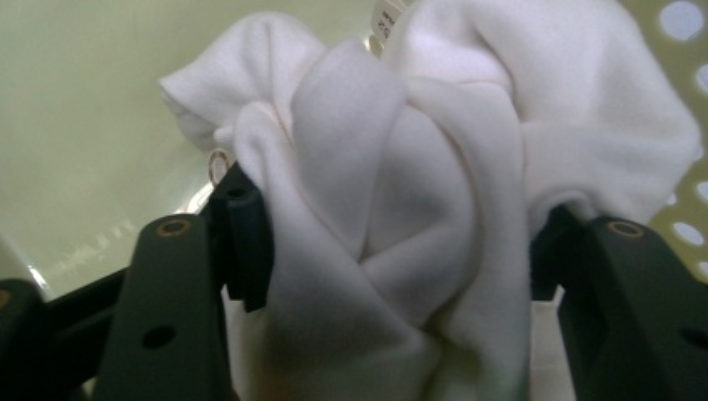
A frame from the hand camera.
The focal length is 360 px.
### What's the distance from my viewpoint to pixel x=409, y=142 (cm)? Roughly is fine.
7 centimeters.

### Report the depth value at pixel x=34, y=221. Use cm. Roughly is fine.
14 centimeters.

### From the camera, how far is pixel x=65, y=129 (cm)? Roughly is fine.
13 centimeters.

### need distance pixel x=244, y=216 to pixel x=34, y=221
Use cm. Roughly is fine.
11 centimeters.

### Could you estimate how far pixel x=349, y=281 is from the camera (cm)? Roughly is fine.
8 centimeters.

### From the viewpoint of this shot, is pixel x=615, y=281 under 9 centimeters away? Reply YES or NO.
YES.

